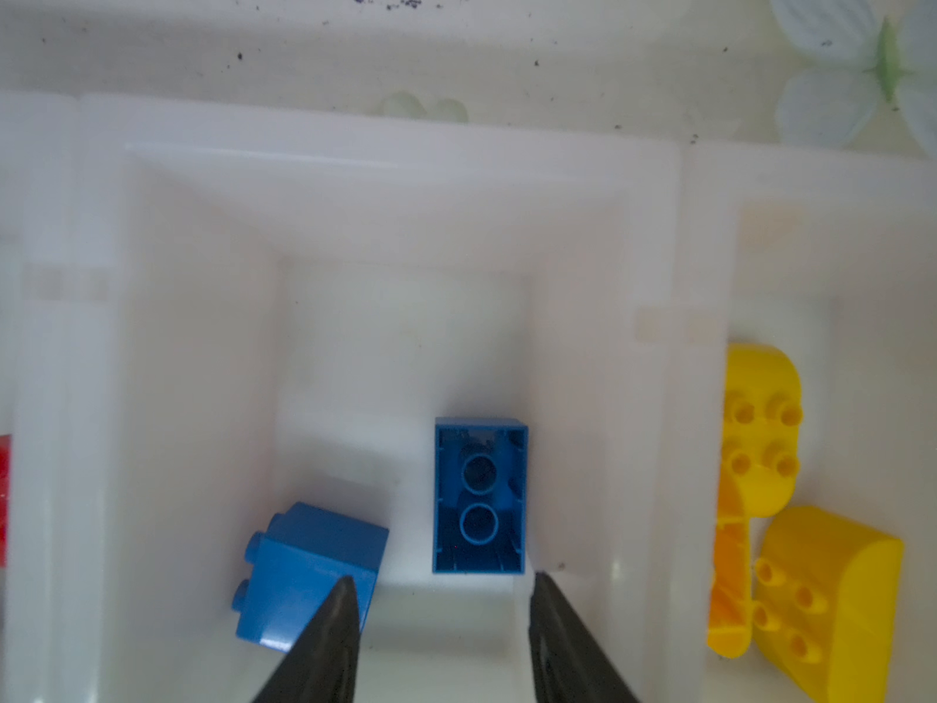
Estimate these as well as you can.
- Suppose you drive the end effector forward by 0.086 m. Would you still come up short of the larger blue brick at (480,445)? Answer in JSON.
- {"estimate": false}
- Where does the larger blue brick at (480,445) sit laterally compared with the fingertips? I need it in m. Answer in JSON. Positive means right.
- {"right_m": 0.011}
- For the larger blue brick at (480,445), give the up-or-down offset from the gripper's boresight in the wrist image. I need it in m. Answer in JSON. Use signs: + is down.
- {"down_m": -0.005}
